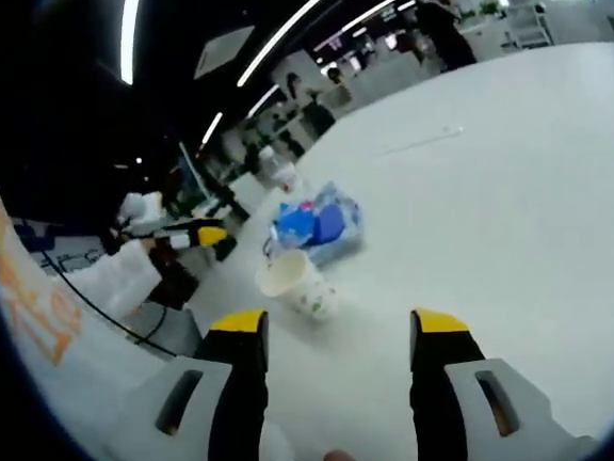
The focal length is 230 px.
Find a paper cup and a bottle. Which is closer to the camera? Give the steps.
Paper cup: at (295, 291), depth ≈ 22.4 cm
Bottle: at (279, 169), depth ≈ 49.0 cm
Depths: 22.4 < 49.0
Closer: paper cup
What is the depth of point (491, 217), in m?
0.217
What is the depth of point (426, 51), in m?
2.195
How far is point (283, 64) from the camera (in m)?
3.934
